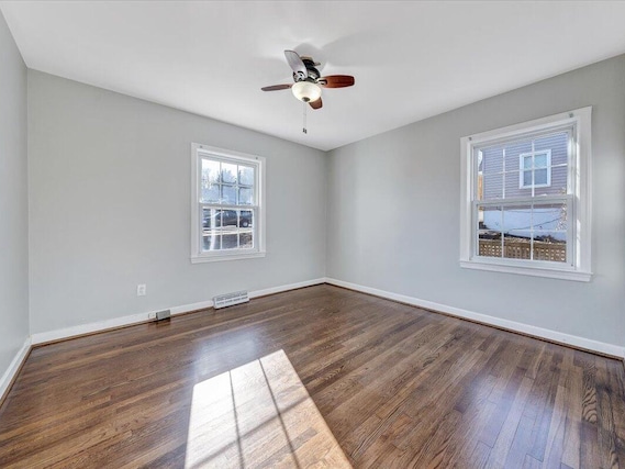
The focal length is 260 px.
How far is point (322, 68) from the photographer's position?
2442mm

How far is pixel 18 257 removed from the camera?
89.6 inches

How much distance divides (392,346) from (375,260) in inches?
75.5

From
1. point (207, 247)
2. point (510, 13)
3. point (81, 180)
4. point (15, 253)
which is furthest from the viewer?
point (207, 247)

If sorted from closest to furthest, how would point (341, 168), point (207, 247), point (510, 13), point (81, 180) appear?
point (510, 13), point (81, 180), point (207, 247), point (341, 168)

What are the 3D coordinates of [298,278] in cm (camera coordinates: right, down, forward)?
(-24, 81, 477)

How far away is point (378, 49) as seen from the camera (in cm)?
218

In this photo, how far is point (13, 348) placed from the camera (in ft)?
7.02

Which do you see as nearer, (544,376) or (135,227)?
(544,376)

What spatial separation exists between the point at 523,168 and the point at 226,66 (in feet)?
10.6

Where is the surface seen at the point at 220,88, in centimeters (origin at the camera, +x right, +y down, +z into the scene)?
(-98, -157, 285)

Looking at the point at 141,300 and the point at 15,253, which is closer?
the point at 15,253

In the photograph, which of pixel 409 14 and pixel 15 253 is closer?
pixel 409 14

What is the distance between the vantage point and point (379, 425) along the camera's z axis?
1.50 meters

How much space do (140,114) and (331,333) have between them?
11.0 feet

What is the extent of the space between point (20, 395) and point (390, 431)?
2.46 meters

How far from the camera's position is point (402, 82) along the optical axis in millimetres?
2651

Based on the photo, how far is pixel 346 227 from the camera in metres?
4.77

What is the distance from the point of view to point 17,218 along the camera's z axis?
2.27m

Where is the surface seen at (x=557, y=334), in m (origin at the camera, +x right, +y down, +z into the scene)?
(2.41, 0.98, 2.43)

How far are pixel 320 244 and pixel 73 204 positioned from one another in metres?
3.52

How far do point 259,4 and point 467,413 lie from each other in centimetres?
300

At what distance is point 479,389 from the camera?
180cm
